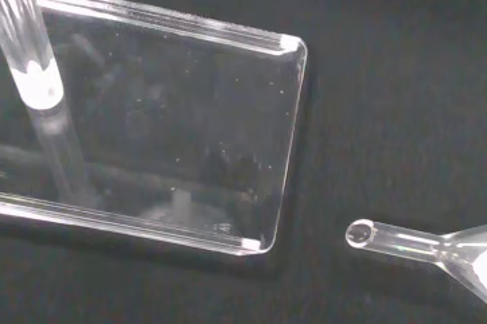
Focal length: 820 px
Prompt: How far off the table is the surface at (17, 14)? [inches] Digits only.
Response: 2.6

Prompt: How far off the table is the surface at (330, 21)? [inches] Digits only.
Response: 0.0

